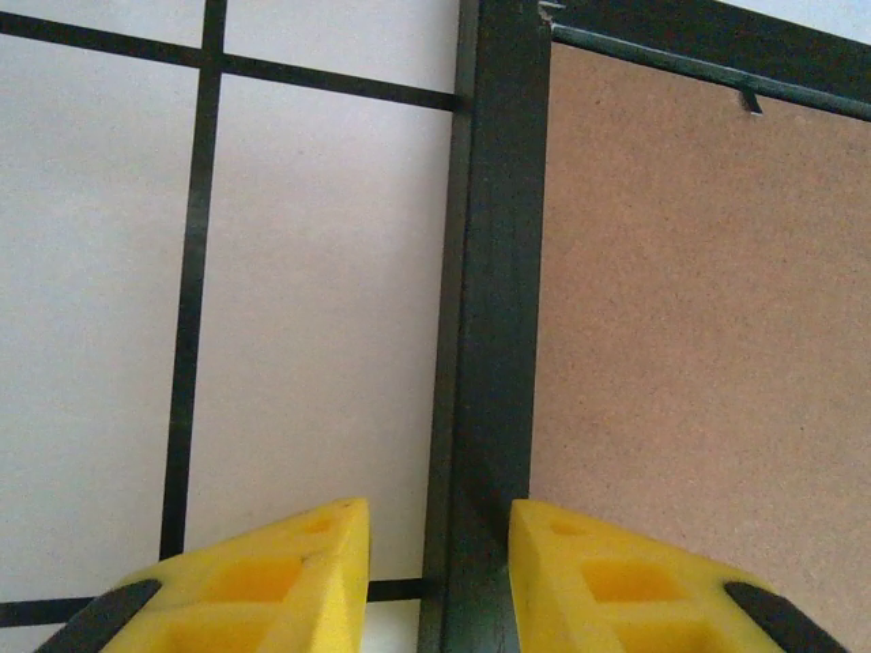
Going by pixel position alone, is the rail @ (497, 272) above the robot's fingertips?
Yes.
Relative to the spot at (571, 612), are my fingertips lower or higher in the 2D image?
In the 2D image, the fingertips appear higher than the spot at (571, 612).
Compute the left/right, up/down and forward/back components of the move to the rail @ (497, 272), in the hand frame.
Go 0.4 in right, 1.4 in up and 1.1 in forward.
